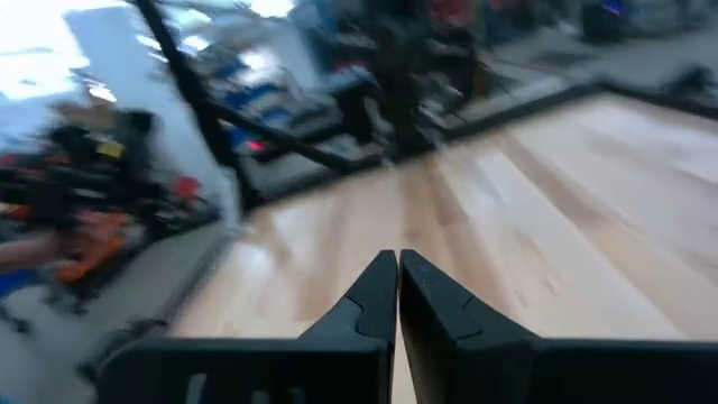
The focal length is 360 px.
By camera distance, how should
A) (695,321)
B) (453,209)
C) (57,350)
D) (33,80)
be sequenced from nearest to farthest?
1. (695,321)
2. (453,209)
3. (57,350)
4. (33,80)

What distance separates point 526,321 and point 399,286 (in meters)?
0.24

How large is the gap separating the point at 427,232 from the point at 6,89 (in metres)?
4.00

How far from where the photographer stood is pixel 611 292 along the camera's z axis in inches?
11.11

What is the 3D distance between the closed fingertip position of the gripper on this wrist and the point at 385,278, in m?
0.03

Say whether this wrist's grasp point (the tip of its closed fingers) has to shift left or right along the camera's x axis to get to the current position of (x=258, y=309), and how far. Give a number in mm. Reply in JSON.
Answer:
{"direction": "left", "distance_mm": 138}

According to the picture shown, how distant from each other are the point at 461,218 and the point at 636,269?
0.655 ft

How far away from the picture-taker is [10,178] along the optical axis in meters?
0.58

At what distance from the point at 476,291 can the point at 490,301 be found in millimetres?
20

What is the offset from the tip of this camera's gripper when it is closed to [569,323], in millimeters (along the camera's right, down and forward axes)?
(144, 73, 162)

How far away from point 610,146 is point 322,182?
519 millimetres

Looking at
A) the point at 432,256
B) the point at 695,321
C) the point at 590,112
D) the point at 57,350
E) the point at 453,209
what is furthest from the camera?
the point at 57,350

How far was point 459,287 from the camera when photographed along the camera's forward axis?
0.260 feet

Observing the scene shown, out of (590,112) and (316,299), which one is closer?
(316,299)

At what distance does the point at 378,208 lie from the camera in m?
0.59

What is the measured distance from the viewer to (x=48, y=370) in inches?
87.27

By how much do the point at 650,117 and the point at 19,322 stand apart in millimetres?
4299

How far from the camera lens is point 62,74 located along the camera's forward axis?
114.15 inches

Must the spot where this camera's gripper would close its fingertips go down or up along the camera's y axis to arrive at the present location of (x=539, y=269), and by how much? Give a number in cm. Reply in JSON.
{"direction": "down", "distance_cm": 4.4}

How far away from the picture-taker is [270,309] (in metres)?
0.43

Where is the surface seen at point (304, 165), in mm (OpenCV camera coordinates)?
(-132, -83, 836)

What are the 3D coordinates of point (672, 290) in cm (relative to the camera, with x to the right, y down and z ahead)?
(22.8, 6.5, 26.5)

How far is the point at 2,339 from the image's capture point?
9.589 feet

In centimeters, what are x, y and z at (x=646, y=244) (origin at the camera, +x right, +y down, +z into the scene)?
(24.7, 3.7, 31.4)

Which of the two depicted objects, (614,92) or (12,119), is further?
(12,119)

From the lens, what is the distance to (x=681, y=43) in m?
2.97

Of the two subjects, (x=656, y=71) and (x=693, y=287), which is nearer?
(x=693, y=287)
